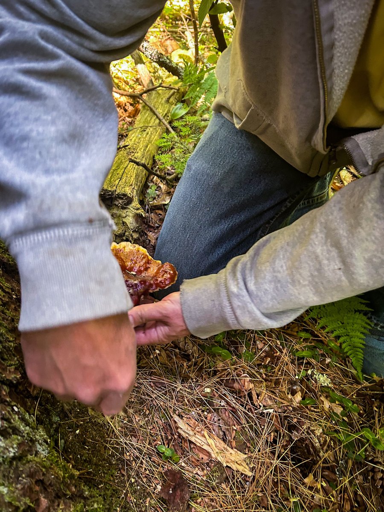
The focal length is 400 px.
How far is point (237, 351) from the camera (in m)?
0.689
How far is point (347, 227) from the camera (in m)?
0.484
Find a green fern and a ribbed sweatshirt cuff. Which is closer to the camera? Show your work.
Green fern: pixel (346, 325), depth ≈ 67.5 cm
Ribbed sweatshirt cuff: pixel (68, 277), depth ≈ 34.7 cm
Comparison: 34.7 < 67.5
Answer: ribbed sweatshirt cuff
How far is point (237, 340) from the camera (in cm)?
69.7
